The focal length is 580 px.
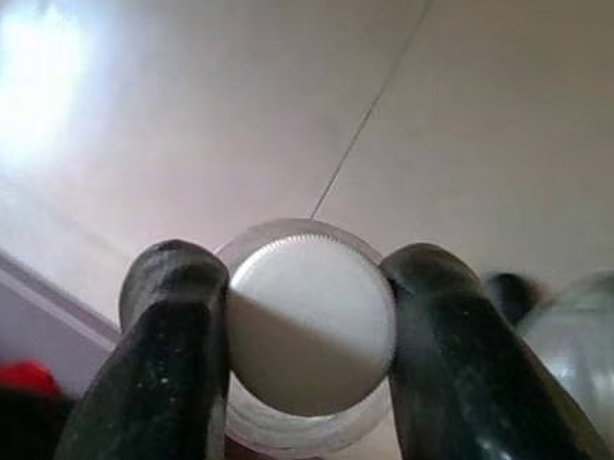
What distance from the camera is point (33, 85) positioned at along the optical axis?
766mm

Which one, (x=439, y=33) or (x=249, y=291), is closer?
(x=249, y=291)

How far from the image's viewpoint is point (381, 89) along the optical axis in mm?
671

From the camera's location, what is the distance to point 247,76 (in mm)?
698

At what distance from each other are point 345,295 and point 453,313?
0.060 ft

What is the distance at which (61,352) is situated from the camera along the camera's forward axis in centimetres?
79.2

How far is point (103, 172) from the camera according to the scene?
75.0cm

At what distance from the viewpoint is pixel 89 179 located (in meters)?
0.755

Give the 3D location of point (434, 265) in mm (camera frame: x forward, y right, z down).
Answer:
(93, 20, 6)

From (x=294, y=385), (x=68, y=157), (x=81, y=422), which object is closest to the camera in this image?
(x=81, y=422)

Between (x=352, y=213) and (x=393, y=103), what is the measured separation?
13.3 centimetres

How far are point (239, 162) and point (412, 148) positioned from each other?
0.206 metres

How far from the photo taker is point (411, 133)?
668 millimetres

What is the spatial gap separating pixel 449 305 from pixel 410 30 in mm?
635

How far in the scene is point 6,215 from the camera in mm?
793

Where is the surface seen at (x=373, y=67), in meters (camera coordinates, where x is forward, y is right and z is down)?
(0.671, 0.075, -0.186)

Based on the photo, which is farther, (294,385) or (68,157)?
(68,157)
